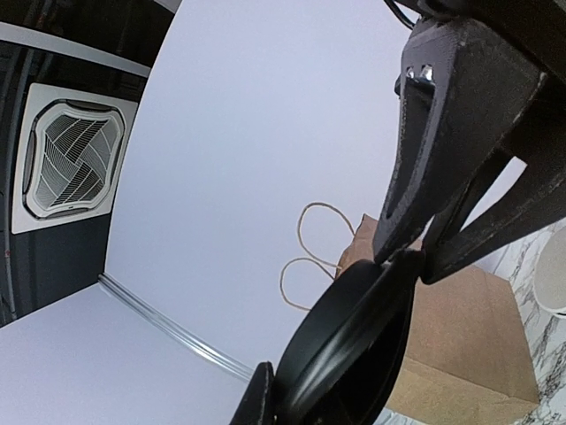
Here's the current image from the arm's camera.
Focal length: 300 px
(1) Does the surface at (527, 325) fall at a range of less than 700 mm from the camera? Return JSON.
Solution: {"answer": true}
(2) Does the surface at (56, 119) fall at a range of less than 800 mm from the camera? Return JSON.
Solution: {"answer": false}
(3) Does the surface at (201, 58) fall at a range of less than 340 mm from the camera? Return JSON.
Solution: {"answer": false}
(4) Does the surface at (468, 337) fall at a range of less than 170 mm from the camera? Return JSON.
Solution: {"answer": false}
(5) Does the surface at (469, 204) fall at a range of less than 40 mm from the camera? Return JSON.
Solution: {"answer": false}
